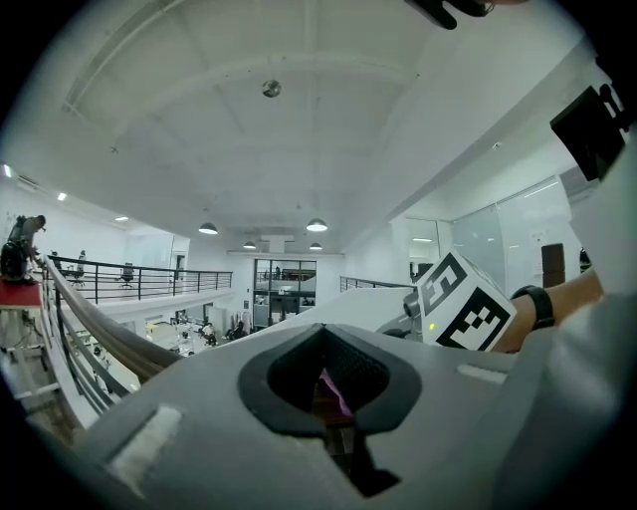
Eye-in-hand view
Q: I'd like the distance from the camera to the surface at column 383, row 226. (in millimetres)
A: 3107
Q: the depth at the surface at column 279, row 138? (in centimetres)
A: 247.7
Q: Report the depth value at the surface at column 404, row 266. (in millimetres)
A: 2670
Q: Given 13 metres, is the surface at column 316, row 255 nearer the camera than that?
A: Yes.
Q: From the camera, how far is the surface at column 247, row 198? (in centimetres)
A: 452.5
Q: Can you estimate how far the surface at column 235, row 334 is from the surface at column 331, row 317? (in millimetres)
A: 7248
